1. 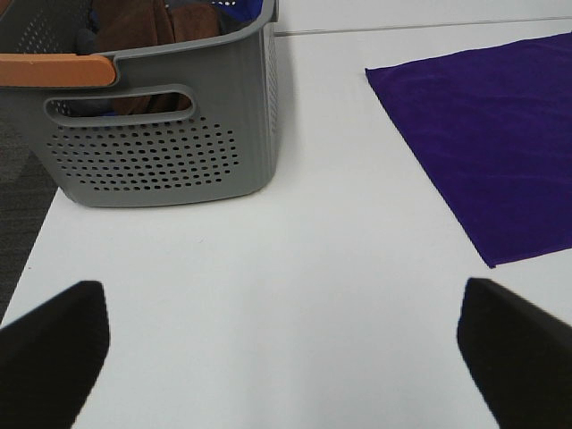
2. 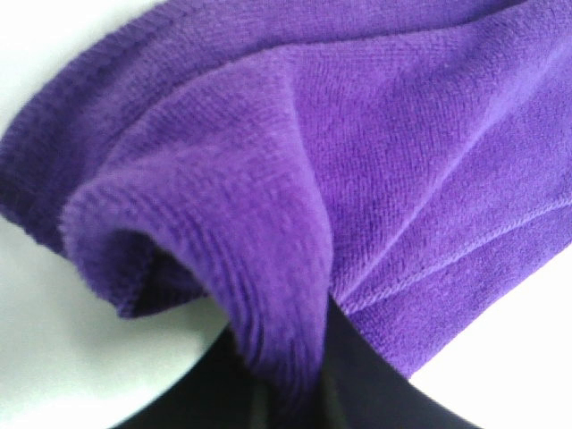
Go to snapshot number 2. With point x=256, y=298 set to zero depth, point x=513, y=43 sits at 2.5 inches.
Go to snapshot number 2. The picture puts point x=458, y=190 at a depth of 6.1 inches.
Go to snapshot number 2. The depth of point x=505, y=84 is 5.7 inches.
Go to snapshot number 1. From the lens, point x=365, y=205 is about 17.4 inches away.
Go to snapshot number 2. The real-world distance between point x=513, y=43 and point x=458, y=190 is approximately 2.0 inches.
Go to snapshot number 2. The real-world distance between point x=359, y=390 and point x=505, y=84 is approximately 4.6 inches.
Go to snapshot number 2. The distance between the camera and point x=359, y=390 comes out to 2.7 inches.
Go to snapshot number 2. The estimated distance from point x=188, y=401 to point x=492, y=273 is 5.6 inches.
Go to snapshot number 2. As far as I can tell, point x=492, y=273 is 6.8 inches from the camera.
